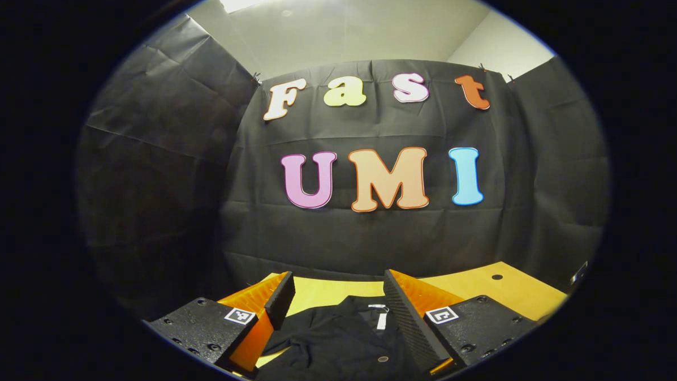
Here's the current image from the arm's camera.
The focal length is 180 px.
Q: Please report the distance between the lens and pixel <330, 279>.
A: 75.4 cm.
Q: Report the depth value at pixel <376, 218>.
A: Roughly 70.5 cm.
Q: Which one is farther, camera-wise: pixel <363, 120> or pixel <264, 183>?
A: That's pixel <264, 183>.
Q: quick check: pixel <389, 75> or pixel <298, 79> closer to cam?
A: Pixel <389, 75> is closer to the camera.
